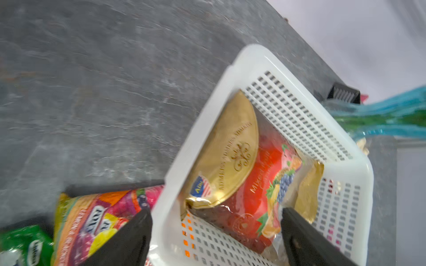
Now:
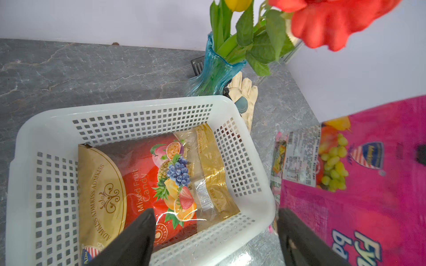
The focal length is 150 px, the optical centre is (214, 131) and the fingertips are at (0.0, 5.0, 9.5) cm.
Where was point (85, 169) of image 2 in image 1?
[236, 114]
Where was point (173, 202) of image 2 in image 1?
[270, 210]
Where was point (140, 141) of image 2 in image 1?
[274, 129]
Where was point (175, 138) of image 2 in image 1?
[295, 152]
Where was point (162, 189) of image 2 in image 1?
[271, 189]
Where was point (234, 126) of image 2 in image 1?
[355, 196]
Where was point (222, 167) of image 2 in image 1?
[312, 217]
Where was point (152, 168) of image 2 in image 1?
[278, 164]
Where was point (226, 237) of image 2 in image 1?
out of view
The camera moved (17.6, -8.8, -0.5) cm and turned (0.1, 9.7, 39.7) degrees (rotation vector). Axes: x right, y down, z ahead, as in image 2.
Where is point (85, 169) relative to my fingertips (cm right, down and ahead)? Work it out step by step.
Same point in image 1: (236, 114)
Lens distortion: small
With the camera's turn undone = (236, 114) rotated by (-0.1, -9.7, -39.7) degrees = (197, 113)
Parallax in x = 197 - 85 = 112 px
Pixels from centre = 197 - 214 = -17 px
Depth = (focal length · move right - pixels from centre · move ahead) / parallax = (150 · 17.6 - (-17) · (-0.5)) / 112 = (2640 - 8.5) / 112 = 2631.5 / 112 = 23.5 cm
Right of the camera ≈ -20.3 cm
Down from the camera ≈ 5.7 cm
Offset = (right, down, depth) - fingertips = (-20.3, 5.7, 23.5) - (0.0, 5.0, 9.5) = (-20.3, 0.7, 14.0) cm
Between the fingers? no
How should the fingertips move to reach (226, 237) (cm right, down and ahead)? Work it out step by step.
Same point in image 1: out of view, so can't triangulate
Estimated depth ≈ 25.7 cm
Right of the camera ≈ 2.0 cm
Down from the camera ≈ 17.1 cm
Offset = (right, down, depth) - fingertips = (2.0, 17.1, 25.7) - (0.0, 5.0, 9.5) = (2.0, 12.1, 16.2) cm
Between the fingers? no
